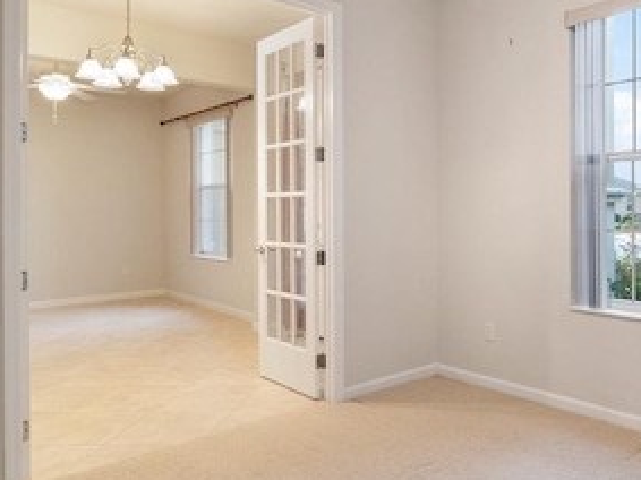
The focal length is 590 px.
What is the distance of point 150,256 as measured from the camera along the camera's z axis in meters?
8.78

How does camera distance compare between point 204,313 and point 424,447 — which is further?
point 204,313

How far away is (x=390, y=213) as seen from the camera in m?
3.90

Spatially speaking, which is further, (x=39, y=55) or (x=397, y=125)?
(x=39, y=55)

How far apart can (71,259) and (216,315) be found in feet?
7.40

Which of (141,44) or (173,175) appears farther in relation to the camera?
(173,175)

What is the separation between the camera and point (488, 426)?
3084 mm

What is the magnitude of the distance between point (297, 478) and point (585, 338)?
5.42 ft

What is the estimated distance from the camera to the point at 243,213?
7037mm

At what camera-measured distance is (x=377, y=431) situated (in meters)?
3.17

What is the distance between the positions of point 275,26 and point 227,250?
9.49 feet

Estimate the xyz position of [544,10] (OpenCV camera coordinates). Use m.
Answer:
(1.31, -1.35, 3.20)

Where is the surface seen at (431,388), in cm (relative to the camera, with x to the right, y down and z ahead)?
(74, 96, 382)

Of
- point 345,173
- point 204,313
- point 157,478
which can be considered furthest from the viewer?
point 204,313

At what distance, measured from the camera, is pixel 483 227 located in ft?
12.2

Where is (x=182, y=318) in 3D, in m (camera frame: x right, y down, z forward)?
(-1.39, 0.83, 7.05)

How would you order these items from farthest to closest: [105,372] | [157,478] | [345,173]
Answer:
[105,372] → [345,173] → [157,478]

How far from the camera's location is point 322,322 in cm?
374

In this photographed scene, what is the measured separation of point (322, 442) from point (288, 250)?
1351 millimetres

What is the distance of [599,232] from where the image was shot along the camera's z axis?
307 centimetres

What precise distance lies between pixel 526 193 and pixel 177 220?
5.91 m

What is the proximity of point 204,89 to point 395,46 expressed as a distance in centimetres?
413

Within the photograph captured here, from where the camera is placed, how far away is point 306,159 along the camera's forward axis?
377cm
